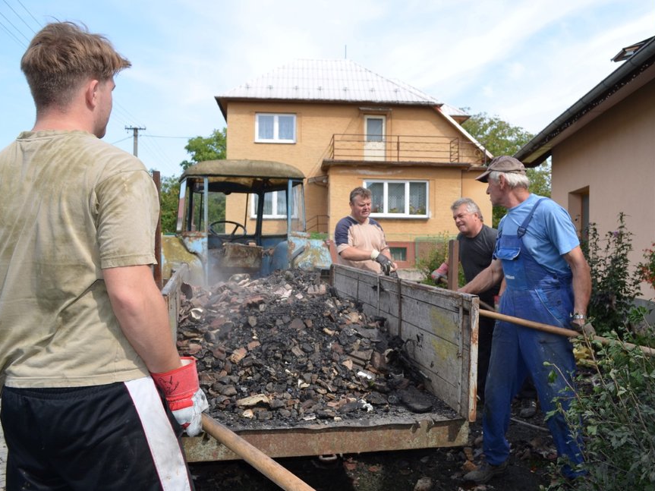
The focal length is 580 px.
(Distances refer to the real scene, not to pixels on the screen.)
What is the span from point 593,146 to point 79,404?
9.67 metres

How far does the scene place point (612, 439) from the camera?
2121 millimetres

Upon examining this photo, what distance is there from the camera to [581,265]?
325cm

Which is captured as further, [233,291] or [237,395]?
[233,291]

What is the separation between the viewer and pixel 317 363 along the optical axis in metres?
3.61

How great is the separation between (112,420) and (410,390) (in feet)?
6.90

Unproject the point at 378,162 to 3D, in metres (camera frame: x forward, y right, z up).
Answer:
(22.52, 1.98, 3.22)

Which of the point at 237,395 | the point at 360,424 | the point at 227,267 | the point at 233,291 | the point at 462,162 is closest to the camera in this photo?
the point at 360,424

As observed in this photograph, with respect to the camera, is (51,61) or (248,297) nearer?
(51,61)

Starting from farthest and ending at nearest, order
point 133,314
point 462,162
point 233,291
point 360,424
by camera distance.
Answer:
point 462,162 > point 233,291 > point 360,424 > point 133,314

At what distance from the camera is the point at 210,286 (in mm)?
6805

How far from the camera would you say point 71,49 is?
5.34ft

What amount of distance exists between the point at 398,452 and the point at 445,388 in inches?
45.3

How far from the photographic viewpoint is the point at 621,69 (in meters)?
6.82

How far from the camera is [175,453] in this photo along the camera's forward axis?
1.68 m

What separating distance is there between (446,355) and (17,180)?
7.27ft

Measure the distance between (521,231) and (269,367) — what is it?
68.8 inches

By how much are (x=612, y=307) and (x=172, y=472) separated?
490 cm

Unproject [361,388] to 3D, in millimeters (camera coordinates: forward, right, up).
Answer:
(3432, 203, -850)

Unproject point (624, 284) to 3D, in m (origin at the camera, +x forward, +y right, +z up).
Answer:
(5.48, 2.84, -0.38)

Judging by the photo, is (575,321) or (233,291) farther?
(233,291)

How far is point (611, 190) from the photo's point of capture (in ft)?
28.8

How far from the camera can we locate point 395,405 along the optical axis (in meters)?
3.21
